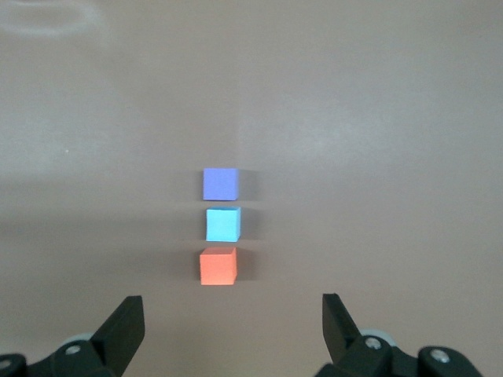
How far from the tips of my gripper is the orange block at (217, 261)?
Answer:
approx 437 mm
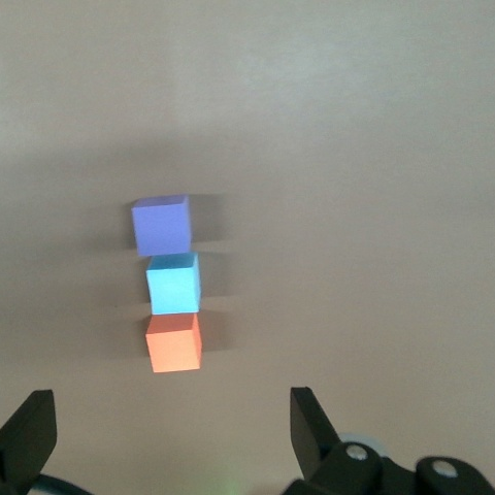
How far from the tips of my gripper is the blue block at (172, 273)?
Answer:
approx 331 mm
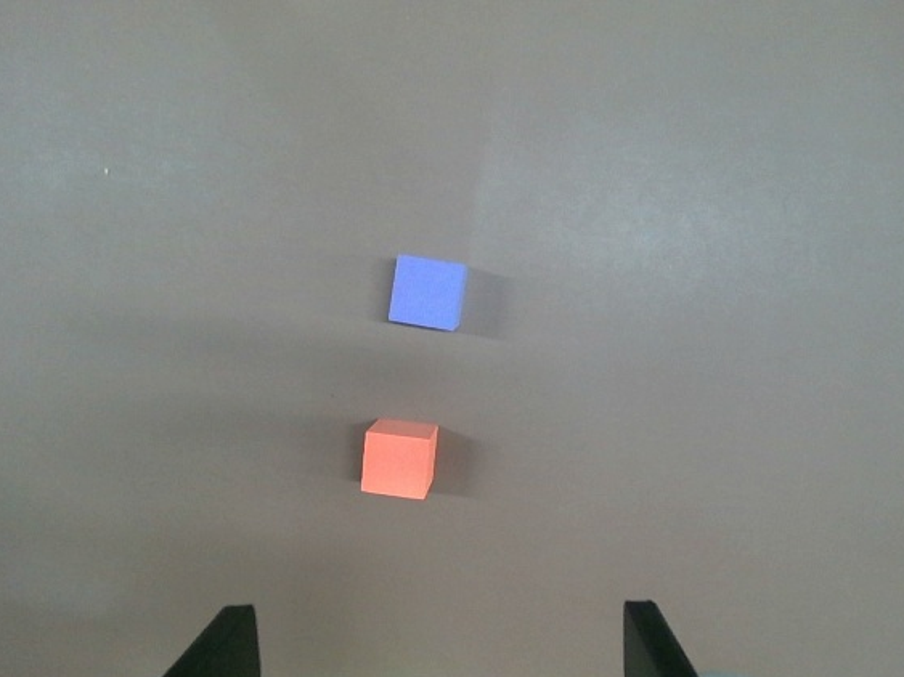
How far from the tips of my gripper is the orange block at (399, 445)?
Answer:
approx 431 mm
